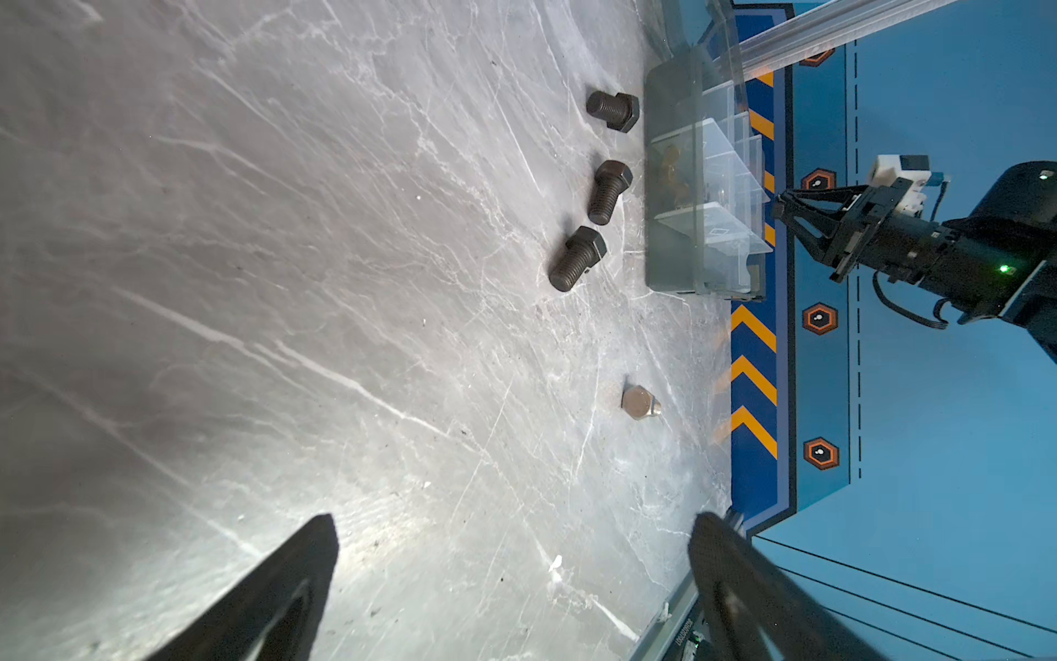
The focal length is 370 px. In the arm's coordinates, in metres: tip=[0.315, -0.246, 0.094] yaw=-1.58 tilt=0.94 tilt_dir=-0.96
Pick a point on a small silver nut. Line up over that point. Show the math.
Small silver nut: at (640, 402)
Spot straight below the gripper: (360, 465)
Offset right in the image ≈ 0.230 m
Offset up in the image ≈ -0.006 m (measured in the arm's xy plane; from this camera angle, the point appears above the landing spot)
Image right, in the arm's axes = (cos(yaw), sin(yaw)) = (cos(-1.58), sin(-1.58)) = (-0.009, -1.000)
Image up, in the arm's axes = (-sin(yaw), cos(yaw)) = (1.000, -0.009)
Move = offset right * image right + offset up * image up = 0.230 * (-0.009, -1.000) + (-0.006) * (1.000, -0.009) = (-0.008, -0.230) m
Target = tip + move = (0.315, -0.246) + (-0.008, -0.230) = (0.307, -0.476) m
Distance to move = sqrt((-0.008)^2 + (-0.230)^2) = 0.230 m
Lined up to begin with (within 0.02 m)? 0.230 >= 0.02, so no
